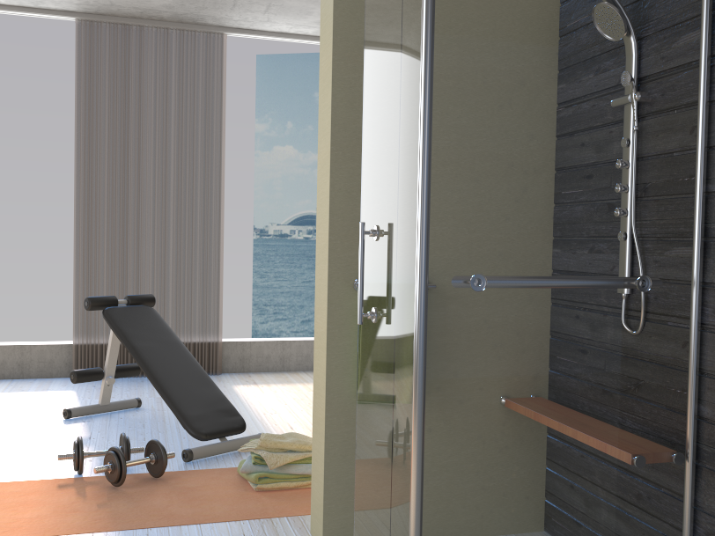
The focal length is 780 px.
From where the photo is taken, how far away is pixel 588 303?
81.1 inches

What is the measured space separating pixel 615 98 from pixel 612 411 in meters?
0.84

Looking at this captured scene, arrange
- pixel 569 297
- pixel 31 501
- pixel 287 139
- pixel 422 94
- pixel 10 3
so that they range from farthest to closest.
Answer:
pixel 287 139 > pixel 10 3 > pixel 31 501 > pixel 569 297 > pixel 422 94

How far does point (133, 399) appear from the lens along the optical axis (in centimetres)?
503

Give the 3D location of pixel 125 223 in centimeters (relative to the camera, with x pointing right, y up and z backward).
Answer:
(-180, 34, -610)

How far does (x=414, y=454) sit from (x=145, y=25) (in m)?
5.06

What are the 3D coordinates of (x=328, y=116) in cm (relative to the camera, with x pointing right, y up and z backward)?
(-10, 53, -276)

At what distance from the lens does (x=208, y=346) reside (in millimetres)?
6298

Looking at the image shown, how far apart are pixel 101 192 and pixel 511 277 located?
4705 millimetres

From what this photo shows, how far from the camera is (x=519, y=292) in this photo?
6.58ft

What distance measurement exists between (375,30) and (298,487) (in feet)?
6.77

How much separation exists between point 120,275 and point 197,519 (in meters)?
3.37

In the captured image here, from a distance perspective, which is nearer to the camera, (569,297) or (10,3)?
(569,297)

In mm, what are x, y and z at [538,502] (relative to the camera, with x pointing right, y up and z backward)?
(477, -617, -2044)

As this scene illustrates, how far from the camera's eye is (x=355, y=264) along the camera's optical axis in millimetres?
2764

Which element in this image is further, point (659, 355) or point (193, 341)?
point (193, 341)

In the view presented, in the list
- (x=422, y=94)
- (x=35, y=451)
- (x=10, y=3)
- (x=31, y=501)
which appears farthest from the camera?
(x=10, y=3)

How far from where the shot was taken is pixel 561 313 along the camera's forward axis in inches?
80.3

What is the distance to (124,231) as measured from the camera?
6.09 m

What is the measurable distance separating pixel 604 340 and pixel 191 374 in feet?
9.17

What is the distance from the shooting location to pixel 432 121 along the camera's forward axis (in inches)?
75.7

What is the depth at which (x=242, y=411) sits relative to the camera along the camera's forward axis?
5.02 m

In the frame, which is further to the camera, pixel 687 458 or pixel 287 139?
pixel 287 139
